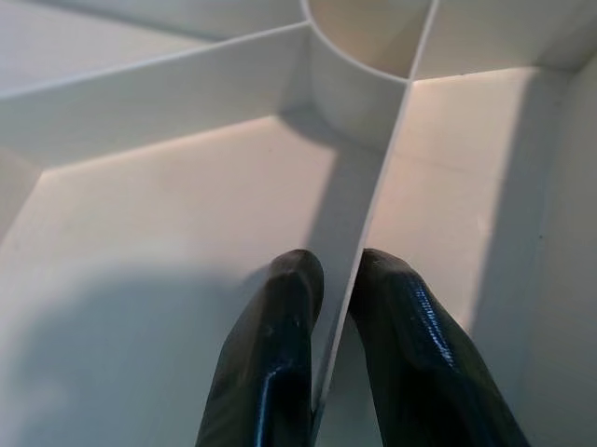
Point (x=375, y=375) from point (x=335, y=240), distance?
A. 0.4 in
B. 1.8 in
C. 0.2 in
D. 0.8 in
B. 1.8 in
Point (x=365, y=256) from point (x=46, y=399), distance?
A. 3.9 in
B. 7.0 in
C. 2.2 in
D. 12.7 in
A. 3.9 in
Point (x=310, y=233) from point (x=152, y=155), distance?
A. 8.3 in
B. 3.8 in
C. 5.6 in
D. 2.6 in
D. 2.6 in
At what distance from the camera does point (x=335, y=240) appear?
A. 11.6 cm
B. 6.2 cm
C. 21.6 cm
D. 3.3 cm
A. 11.6 cm
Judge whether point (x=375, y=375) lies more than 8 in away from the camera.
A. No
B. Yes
A. No
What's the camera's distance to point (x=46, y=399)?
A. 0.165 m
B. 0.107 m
B. 0.107 m
